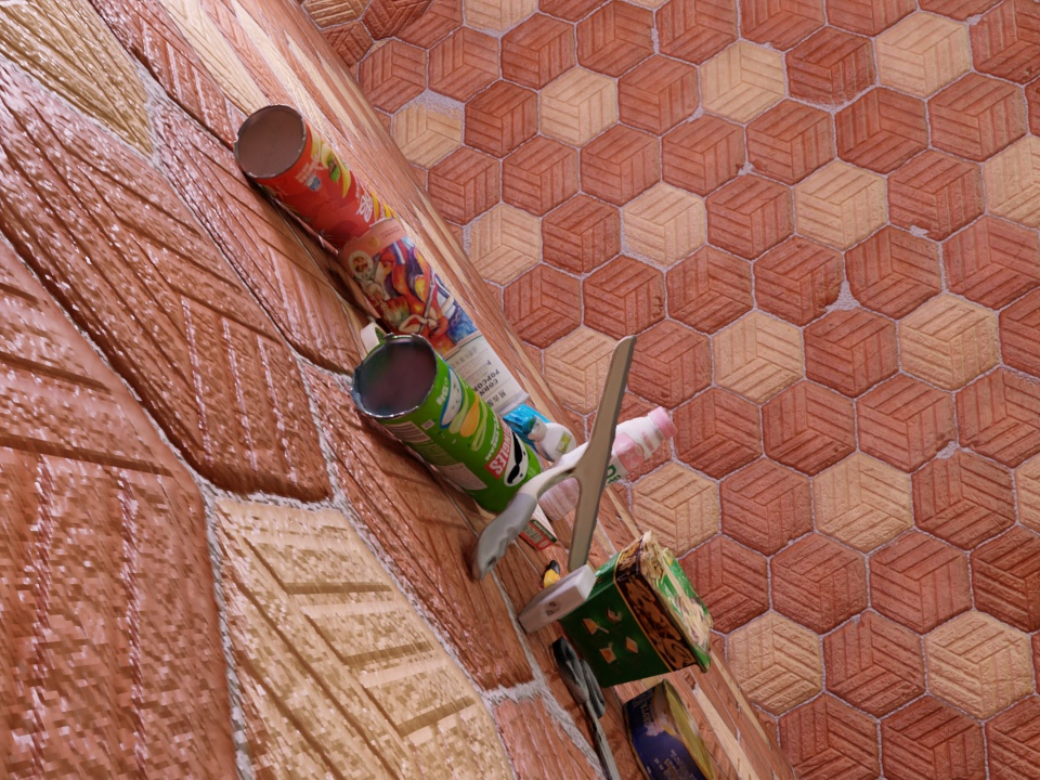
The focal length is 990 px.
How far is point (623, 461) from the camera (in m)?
1.234
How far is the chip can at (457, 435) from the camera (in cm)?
80.2
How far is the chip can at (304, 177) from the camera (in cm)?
93.0
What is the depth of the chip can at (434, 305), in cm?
93.3
